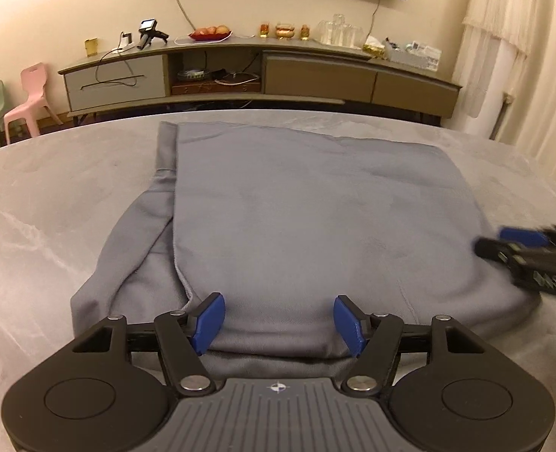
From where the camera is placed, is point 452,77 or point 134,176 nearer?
point 134,176

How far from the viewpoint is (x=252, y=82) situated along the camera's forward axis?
4.520 feet

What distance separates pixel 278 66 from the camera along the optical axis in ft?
4.122

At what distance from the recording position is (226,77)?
1.416 metres

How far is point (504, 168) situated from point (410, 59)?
147.4 centimetres

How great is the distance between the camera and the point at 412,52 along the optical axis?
1442mm

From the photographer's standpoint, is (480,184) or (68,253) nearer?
(68,253)

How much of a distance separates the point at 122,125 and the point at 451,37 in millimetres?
2167

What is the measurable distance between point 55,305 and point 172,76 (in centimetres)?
148.7

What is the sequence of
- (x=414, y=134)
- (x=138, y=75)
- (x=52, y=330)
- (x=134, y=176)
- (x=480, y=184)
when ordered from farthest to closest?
1. (x=138, y=75)
2. (x=414, y=134)
3. (x=480, y=184)
4. (x=134, y=176)
5. (x=52, y=330)

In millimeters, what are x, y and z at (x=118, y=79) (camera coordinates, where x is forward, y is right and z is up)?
(1190, -845, 787)

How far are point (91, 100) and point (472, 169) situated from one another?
1.729 m

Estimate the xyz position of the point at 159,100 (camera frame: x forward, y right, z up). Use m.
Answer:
(1.315, -0.626, 0.673)

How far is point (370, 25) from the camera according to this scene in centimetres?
140.3

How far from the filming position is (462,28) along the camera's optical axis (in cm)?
133.7

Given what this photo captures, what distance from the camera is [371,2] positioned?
1.287 meters

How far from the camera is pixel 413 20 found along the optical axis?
4.440 feet

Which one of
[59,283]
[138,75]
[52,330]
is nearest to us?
[52,330]

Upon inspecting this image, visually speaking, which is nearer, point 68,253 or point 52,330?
point 52,330

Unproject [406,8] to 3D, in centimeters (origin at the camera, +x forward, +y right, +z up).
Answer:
(129.6, 82.7, 141.9)

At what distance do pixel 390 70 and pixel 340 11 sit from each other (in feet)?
1.700

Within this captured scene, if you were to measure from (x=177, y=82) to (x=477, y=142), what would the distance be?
144.7cm

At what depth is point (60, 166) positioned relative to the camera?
0.965 feet
